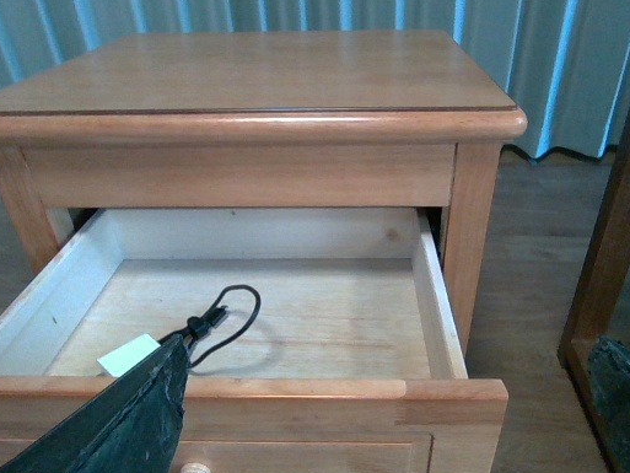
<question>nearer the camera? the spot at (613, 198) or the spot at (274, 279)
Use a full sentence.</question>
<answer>Comparing the spot at (613, 198) with the spot at (274, 279), the nearer to the camera is the spot at (274, 279).</answer>
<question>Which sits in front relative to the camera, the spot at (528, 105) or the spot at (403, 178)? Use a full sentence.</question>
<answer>The spot at (528, 105) and the spot at (403, 178) differ in depth, and the closer of them is the spot at (403, 178).</answer>
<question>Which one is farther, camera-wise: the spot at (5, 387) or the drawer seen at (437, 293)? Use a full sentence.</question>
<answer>As for the spot at (5, 387) and the drawer seen at (437, 293), the farther away is the drawer seen at (437, 293).</answer>
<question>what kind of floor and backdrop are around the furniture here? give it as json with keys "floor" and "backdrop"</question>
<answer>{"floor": "greyish brown, wood-look", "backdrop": "blue curtain"}</answer>
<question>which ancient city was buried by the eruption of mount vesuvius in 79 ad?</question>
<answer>pompeii</answer>
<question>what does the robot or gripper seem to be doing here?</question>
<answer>it seems to be putting things into or taking them out of an open drawer.</answer>
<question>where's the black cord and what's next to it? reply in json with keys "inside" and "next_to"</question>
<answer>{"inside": "the open drawer", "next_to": "a small pale green piece that looks like paper"}</answer>
